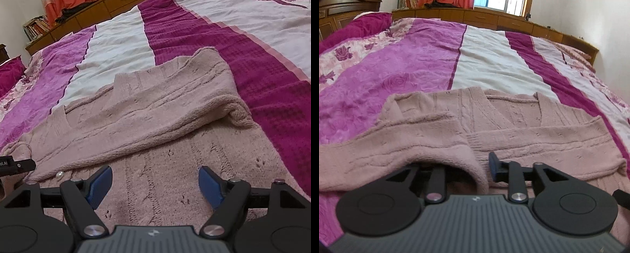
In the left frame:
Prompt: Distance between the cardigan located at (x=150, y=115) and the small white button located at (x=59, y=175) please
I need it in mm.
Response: Somewhere around 136 millimetres.

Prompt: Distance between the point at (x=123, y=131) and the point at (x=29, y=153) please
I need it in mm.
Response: Somewhere around 214 millimetres.

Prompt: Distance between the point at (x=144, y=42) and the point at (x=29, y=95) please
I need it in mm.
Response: Somewhere around 612 millimetres.

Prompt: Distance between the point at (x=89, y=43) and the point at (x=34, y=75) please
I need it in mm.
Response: Somewhere around 585 millimetres.

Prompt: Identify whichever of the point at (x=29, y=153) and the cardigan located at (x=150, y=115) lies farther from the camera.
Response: I'd go with the point at (x=29, y=153).

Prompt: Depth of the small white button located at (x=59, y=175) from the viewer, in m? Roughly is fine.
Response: Close to 0.22 metres.

